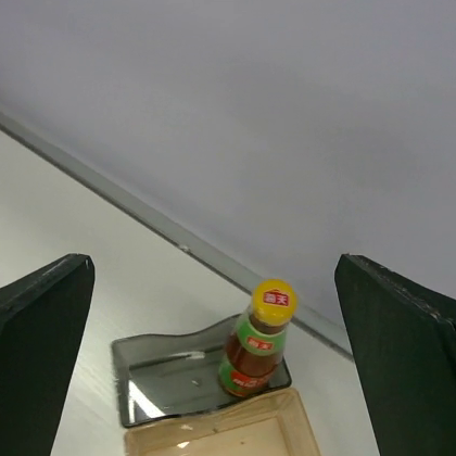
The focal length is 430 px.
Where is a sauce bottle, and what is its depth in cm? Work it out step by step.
Position in the image: (255, 341)
Edges: (234, 327), (283, 349)
Apparent size = √((283 − 234)² + (349 − 327)²) = 54 px
True size ≈ 4.3 cm
Distance from the camera = focal length × true size ÷ apparent size = 430 × 4.3 ÷ 54 = 34.2 cm
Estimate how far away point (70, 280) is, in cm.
12.9
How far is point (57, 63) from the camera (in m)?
0.524
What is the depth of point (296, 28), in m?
0.302
